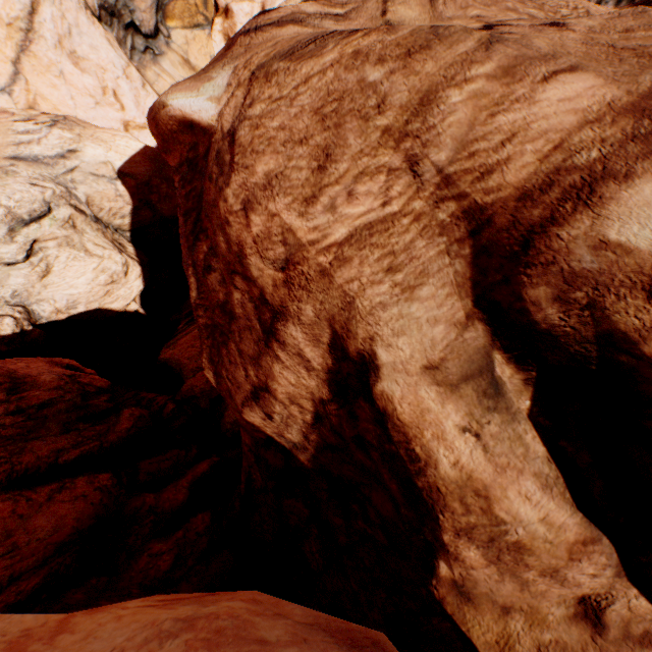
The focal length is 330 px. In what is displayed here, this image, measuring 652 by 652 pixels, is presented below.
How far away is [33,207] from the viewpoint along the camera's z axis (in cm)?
1038

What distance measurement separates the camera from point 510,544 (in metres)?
3.93

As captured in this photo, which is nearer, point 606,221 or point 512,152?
point 606,221

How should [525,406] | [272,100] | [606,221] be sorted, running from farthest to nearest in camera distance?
[272,100] → [525,406] → [606,221]

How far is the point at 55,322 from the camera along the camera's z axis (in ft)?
40.0

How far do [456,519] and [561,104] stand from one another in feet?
17.0

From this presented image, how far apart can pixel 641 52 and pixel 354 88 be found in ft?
13.5

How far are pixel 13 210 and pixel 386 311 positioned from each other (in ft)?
40.7

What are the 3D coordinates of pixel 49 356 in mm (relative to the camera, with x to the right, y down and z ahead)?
(-10168, 1105, 11984)

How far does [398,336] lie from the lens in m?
4.19

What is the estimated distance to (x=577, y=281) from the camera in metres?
3.34

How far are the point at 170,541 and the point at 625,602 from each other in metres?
8.80

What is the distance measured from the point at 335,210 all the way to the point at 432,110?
5.60ft

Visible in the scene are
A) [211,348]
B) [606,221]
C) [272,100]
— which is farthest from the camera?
[211,348]

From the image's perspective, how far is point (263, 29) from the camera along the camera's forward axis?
5789 mm

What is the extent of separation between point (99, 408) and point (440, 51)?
11274 mm

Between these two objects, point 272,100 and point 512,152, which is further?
point 272,100

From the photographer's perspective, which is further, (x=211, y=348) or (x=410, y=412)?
(x=211, y=348)

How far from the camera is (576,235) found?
3.41 meters

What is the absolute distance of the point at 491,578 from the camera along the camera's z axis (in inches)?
165

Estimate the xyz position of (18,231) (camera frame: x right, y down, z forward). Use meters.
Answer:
(-9.71, -2.98, 10.30)

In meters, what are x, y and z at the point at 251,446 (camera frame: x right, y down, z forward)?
(-1.87, 3.02, 8.16)

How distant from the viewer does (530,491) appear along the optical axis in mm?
3816
